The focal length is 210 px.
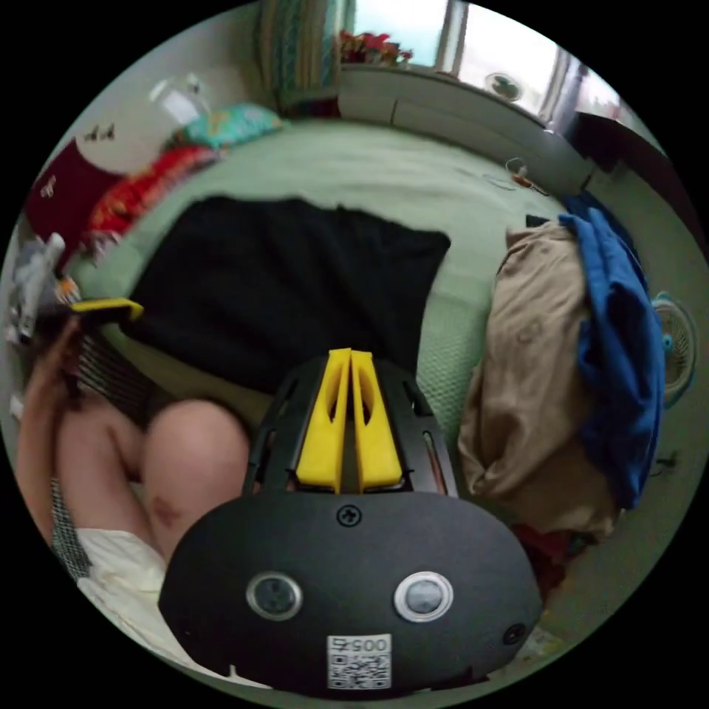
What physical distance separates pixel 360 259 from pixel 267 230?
0.163 metres

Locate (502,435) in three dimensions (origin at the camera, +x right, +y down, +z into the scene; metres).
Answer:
(0.109, 0.057, 0.127)

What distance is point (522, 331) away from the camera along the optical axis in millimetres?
145

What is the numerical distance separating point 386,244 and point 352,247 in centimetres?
5.6

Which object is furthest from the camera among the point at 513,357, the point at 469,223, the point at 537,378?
the point at 469,223

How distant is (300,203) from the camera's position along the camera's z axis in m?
0.320

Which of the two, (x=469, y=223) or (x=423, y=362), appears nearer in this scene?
(x=423, y=362)

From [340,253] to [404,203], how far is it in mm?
238

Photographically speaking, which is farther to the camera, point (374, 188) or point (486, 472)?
point (374, 188)

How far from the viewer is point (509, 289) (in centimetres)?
18.3

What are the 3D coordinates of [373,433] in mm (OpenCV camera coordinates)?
(6, 27, 73)

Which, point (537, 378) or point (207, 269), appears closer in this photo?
point (537, 378)

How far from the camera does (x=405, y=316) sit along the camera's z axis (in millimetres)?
252

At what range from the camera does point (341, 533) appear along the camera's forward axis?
41 millimetres

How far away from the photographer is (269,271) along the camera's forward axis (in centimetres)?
26.2

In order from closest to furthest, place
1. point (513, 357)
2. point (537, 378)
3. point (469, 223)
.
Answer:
point (537, 378)
point (513, 357)
point (469, 223)

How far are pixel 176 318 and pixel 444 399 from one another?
15.21 inches

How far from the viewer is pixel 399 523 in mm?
42

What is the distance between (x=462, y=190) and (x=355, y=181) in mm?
316

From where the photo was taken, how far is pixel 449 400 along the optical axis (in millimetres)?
219

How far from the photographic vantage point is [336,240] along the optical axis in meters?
0.283

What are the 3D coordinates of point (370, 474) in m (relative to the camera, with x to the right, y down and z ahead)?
(0.004, 0.037, 0.061)

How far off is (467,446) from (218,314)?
32.7 centimetres
